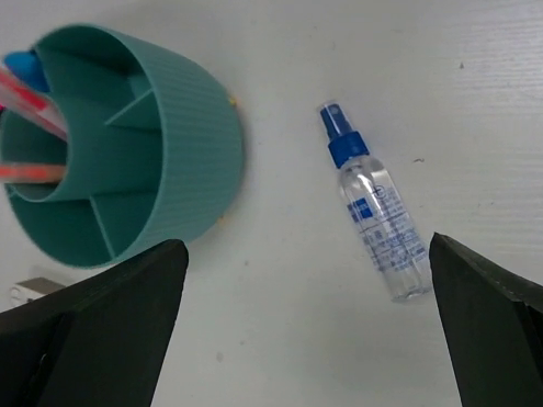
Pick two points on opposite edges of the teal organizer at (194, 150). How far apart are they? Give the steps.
True span ~ 14.6 cm
Opposite edges: (79, 267), (158, 46)
Apparent span = sqrt((158 - 79)**2 + (267 - 46)**2) = 235 px
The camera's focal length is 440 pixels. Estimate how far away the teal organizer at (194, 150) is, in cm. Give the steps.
Depth = focal length * true span / apparent span = 440 * 14.6 / 235 = 27.3 cm
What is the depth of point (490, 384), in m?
0.096
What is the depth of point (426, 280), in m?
0.252
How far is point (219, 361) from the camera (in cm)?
34.3
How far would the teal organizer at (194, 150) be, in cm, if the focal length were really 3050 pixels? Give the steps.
Depth = focal length * true span / apparent span = 3050 * 14.6 / 235 = 189.5 cm
